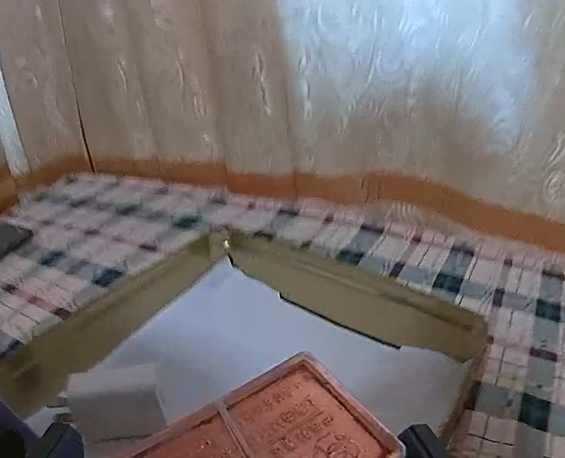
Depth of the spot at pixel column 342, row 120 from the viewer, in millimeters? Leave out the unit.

419

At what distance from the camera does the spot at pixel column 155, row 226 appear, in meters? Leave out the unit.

0.447

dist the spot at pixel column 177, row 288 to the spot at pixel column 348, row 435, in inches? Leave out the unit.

8.7

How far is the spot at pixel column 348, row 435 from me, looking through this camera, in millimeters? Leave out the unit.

101

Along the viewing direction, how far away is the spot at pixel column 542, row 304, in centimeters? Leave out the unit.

31.1

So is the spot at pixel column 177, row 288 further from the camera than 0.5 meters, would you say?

no

